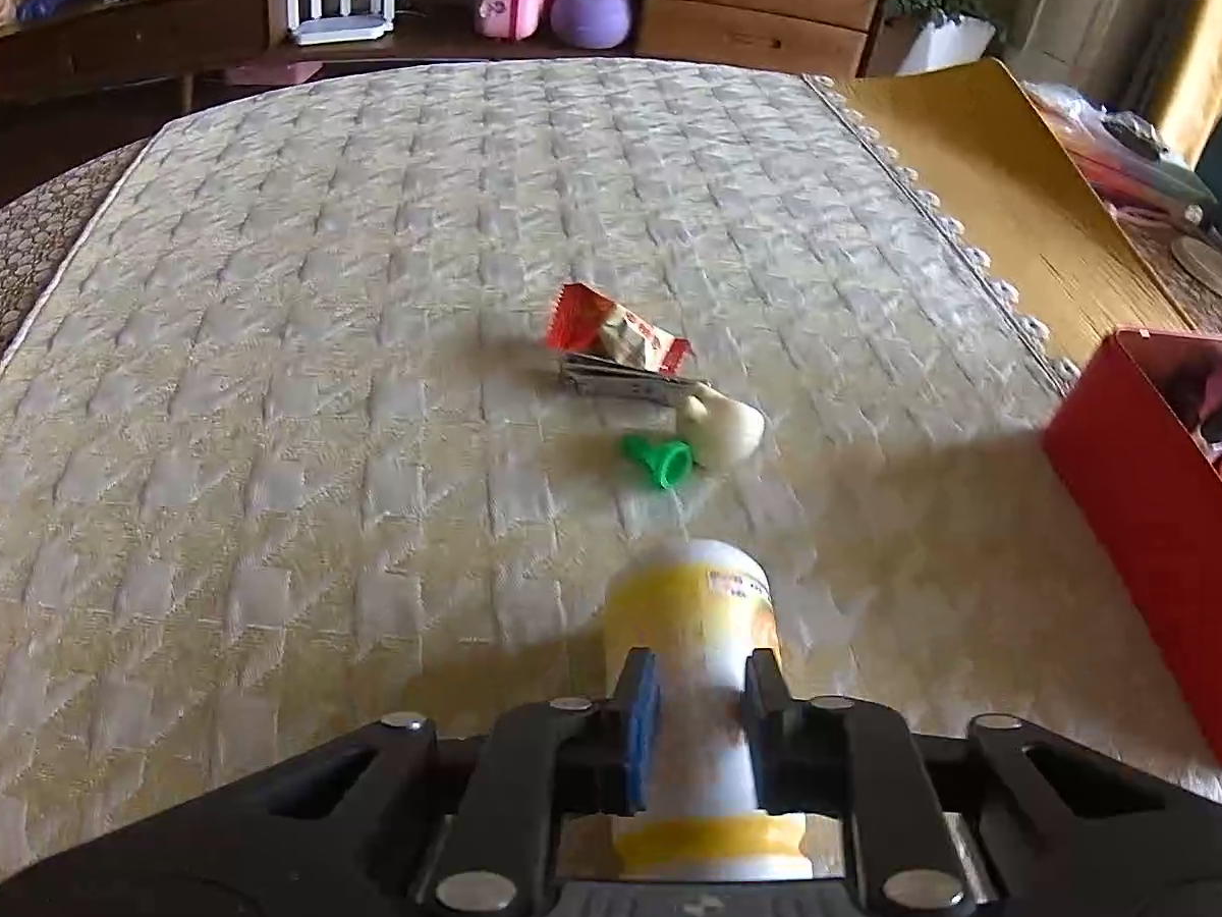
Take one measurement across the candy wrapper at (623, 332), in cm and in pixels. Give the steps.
Physical size: about 5.9 cm
Edges: (553, 311), (688, 352)
Size in the image = sqrt((688 - 553)^2 + (352 - 311)^2) = 141 px
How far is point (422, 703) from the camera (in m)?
0.198
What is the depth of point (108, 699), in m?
0.171
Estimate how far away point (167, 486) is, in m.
0.225
